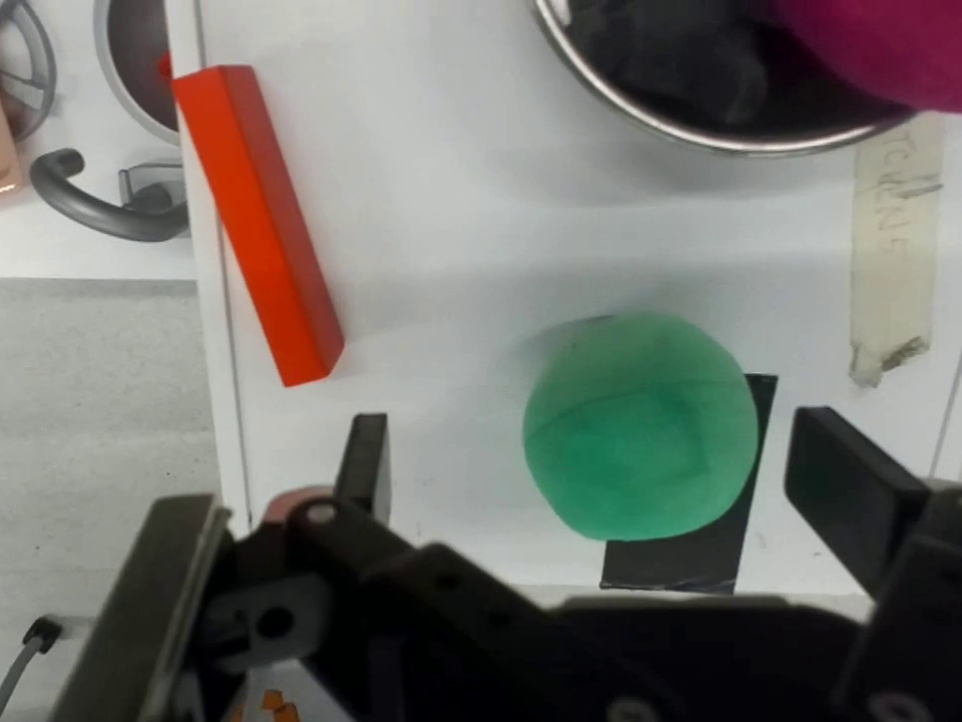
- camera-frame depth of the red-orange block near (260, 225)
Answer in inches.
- 7.9 inches
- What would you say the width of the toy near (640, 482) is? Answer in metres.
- 0.065 metres
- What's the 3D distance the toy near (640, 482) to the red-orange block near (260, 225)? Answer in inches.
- 4.9 inches
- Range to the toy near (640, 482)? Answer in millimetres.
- 193 millimetres
